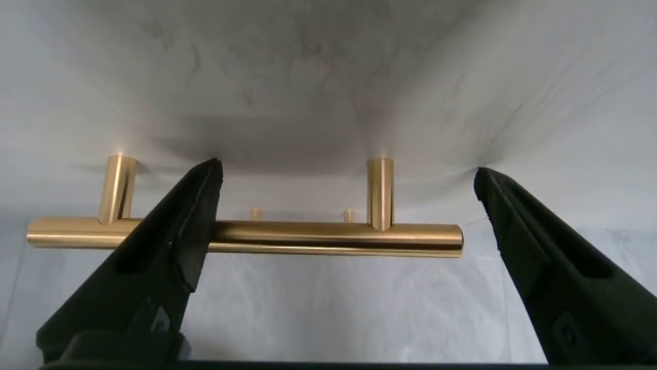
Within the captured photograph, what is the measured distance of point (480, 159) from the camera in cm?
13.0

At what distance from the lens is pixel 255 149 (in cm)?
12.4

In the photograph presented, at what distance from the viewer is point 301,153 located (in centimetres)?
12.7
